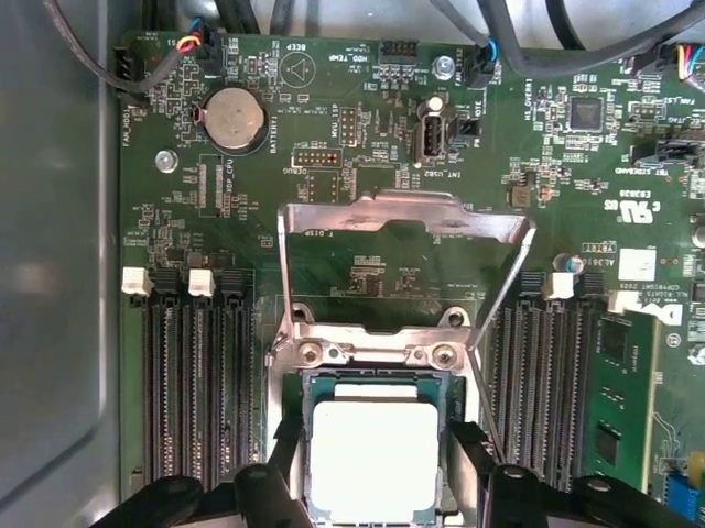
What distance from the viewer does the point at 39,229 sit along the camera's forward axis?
0.117 metres

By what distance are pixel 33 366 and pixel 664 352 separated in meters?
0.210

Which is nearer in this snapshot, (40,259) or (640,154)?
(40,259)

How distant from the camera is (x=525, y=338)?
0.519 feet

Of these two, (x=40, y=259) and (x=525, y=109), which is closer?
(x=40, y=259)

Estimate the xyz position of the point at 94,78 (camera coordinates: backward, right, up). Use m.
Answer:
(-0.140, -0.084, 0.062)

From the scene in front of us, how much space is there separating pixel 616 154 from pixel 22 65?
18.7cm

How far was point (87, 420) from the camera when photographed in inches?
5.56

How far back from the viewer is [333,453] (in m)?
0.149

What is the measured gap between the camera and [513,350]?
0.520ft

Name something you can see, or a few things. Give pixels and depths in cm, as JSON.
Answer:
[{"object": "green motherboard", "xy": [364, 121], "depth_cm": 15.4}]

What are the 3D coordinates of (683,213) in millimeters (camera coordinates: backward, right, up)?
(-160, 123, 21)

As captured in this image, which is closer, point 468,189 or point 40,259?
point 40,259

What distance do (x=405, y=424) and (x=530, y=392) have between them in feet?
0.160

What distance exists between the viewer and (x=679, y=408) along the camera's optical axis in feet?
0.540

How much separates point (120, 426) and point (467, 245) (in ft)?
0.466

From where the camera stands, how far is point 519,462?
0.529 feet

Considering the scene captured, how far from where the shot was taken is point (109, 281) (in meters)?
0.150
